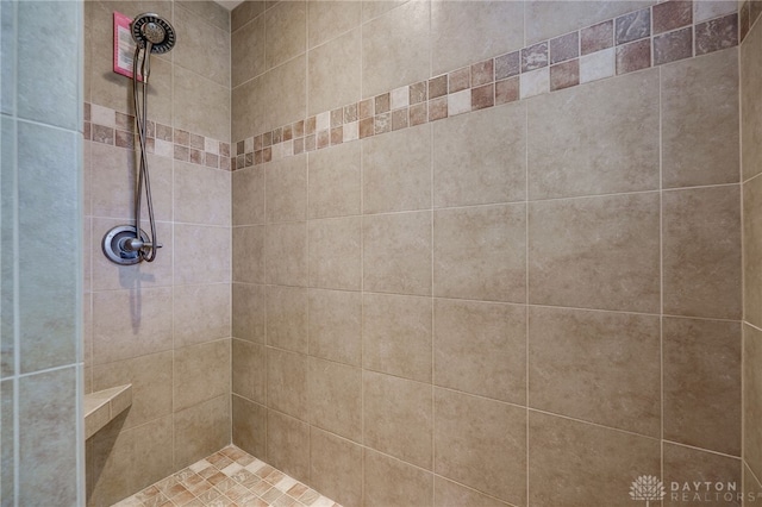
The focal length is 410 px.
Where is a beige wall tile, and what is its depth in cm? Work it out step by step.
Position in the image: (700, 120)
Opposite edges: (695, 185), (706, 55)
Size in pixels = √((706 − 695)² + (185 − 55)²) = 130 px
Actual size ≈ 34.0 cm
Depth = focal length × actual size ÷ size in pixels = 410 × 34.0 ÷ 130 = 107.2 cm
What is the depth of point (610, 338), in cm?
117.8
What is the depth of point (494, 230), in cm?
133.6
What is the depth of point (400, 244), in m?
1.526
